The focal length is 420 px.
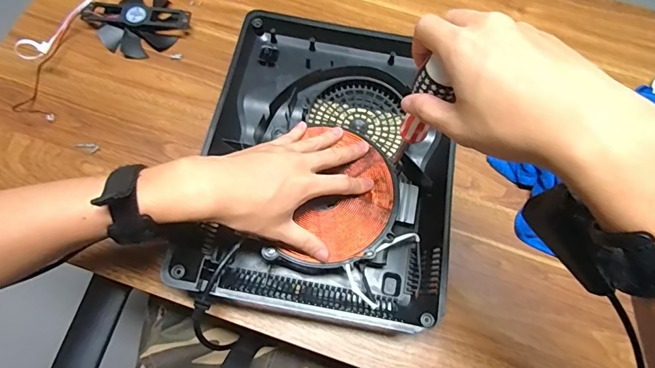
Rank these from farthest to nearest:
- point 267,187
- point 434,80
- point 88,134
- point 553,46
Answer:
point 88,134, point 267,187, point 434,80, point 553,46

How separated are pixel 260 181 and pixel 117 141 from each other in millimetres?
261

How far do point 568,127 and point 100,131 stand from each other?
0.51 metres

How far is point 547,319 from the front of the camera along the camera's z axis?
45.2cm

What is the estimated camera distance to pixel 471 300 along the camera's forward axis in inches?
17.89

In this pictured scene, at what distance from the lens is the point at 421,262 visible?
0.43 m

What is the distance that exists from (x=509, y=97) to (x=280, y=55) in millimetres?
362

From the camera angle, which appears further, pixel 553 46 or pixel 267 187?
pixel 267 187

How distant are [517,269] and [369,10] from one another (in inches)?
15.94

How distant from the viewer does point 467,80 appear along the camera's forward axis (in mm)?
240

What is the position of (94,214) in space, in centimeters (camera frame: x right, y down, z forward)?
(-17.9, 2.3, 32.3)

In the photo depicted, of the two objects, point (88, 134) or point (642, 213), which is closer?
point (642, 213)

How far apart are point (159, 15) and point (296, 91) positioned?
0.811 ft

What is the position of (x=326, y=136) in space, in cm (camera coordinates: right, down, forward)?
(-0.1, -5.2, 45.1)

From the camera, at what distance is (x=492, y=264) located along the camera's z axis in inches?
18.55

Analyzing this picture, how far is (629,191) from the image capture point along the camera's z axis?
197 millimetres

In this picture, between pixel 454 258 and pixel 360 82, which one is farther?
pixel 360 82

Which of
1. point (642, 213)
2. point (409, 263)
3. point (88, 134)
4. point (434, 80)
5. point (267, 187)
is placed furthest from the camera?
point (88, 134)

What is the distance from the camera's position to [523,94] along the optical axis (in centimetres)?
22.1

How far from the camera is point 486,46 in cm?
23.7

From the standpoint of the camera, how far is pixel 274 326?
0.44m

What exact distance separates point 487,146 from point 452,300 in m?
0.26

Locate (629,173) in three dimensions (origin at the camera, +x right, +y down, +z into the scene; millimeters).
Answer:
(143, -5, 196)
